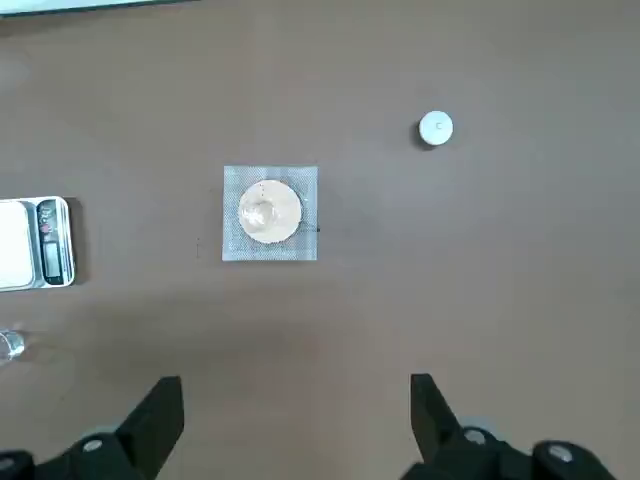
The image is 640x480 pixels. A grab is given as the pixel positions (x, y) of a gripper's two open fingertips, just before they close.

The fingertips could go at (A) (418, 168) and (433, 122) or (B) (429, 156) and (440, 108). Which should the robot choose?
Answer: B

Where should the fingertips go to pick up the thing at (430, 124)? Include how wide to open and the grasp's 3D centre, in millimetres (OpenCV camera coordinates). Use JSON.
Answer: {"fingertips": [[417, 115], [446, 148]], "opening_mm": 71, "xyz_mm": [178, -176, 621]}

